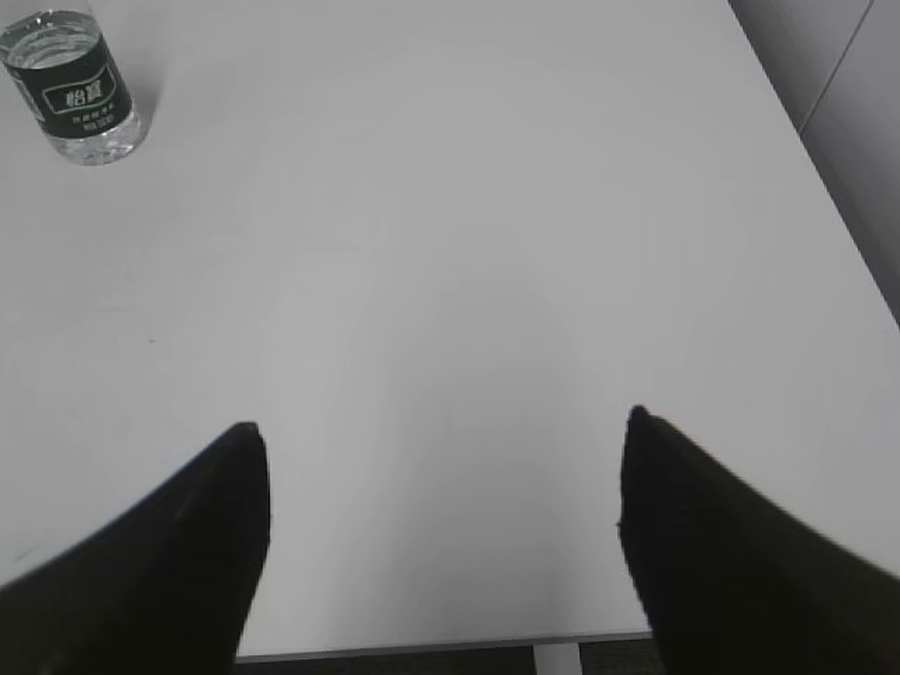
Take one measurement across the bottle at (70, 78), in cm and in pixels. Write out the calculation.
Physical size ≈ 6.0 cm
Edge pixels: (26, 103), (112, 56)
Apparent size = √((112 - 26)² + (103 - 56)²) = 98 px
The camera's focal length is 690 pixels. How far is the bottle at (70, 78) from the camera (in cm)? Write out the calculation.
Distance = focal length × physical size / apparent size = 690 × 6.0 / 98 = 42.2 cm
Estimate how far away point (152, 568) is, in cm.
7.5
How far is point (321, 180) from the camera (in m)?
0.466
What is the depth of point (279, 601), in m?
0.309
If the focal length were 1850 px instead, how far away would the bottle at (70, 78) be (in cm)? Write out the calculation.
Distance = focal length × physical size / apparent size = 1850 × 6.0 / 98 = 113.3 cm
